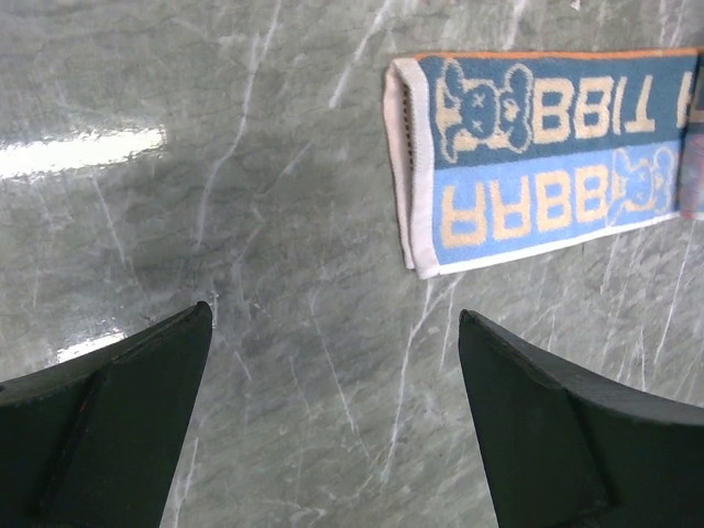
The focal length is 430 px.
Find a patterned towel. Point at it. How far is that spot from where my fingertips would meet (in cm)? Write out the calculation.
Where the fingertips would meet: at (333, 318), depth ≈ 14.9 cm
Patterned towel: at (531, 153), depth ≈ 28.6 cm
Forward = object depth - fingertip depth = 28.6 - 14.9 = 13.7 cm
Right of the fingertips ≈ 12.7 cm
Down from the fingertips ≈ -9.3 cm
Straight-line distance = √(forward² + right² + down²) = √(13.7² + 12.7² + (-9.3)²) = 20.9 cm
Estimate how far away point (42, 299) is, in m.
0.194
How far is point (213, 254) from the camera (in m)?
0.222
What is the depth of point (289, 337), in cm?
24.8
